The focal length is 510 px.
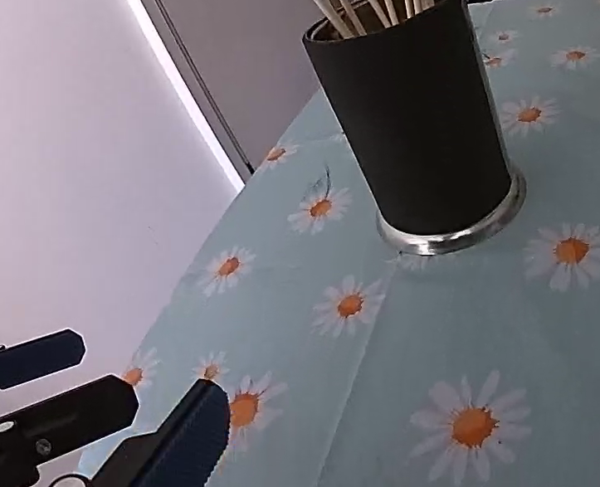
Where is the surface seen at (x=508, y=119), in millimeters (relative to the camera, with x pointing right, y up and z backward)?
(189, 117, -435)

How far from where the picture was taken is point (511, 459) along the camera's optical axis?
21.9 cm

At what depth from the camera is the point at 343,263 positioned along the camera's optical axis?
0.39m

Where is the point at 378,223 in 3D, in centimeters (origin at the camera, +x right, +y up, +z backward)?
(6.2, 1.6, -40.6)

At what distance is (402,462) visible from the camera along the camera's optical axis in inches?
9.82

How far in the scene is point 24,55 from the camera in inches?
52.37

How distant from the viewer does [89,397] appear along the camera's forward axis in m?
0.16

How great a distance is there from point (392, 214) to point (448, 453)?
0.587 ft

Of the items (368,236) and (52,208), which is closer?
(368,236)

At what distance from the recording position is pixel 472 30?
28.4cm

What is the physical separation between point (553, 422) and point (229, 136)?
5.888 feet

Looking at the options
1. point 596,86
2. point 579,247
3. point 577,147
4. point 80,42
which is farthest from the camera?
point 80,42

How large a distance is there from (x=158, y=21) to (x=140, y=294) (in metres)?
0.93

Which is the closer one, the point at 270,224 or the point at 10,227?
the point at 270,224

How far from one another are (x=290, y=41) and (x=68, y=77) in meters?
0.73

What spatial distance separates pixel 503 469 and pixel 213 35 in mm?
1654

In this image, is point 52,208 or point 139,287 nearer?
point 52,208

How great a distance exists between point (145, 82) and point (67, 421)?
1.73 meters

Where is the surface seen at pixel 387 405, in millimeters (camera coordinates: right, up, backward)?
(47, -93, -280)

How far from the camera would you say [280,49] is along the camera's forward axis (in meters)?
1.55

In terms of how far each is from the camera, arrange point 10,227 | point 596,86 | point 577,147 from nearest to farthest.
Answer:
1. point 577,147
2. point 596,86
3. point 10,227

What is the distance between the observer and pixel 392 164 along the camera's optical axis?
32.4cm

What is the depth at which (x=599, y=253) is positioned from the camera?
0.28m
